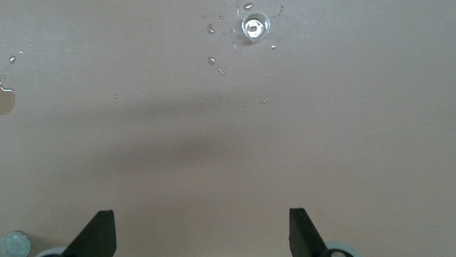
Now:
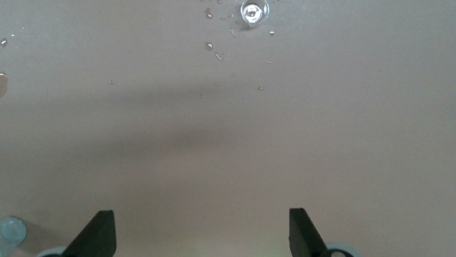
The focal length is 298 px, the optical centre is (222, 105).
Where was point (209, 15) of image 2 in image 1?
[212, 30]
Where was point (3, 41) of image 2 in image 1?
[12, 58]
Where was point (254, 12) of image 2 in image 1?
[255, 27]
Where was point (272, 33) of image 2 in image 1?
[273, 47]
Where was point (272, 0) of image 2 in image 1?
[273, 15]
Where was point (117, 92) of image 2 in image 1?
[121, 107]
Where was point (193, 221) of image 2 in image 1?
[197, 236]
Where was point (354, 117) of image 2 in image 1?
[357, 129]
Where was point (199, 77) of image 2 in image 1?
[202, 91]
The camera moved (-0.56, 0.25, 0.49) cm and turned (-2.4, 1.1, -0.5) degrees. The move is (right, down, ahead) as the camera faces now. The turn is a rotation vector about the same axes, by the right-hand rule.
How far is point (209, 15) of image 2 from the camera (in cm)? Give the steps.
In image 1: (212, 30)
Lens distortion: small
With the camera's turn undone = (212, 30) rotated by (2.4, -1.1, 0.5) degrees = (207, 16)
Shift in x = 207 − 209 = -2 px, too small to triangulate
Depth by eye ≈ 58.6 cm
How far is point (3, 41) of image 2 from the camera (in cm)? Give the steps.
In image 1: (12, 58)
Lens distortion: small
With the camera's turn undone = (12, 58) rotated by (2.4, -1.1, 0.5) degrees = (2, 42)
Shift in x = 2 − 3 = -1 px, too small to triangulate
Depth by eye ≈ 60.9 cm
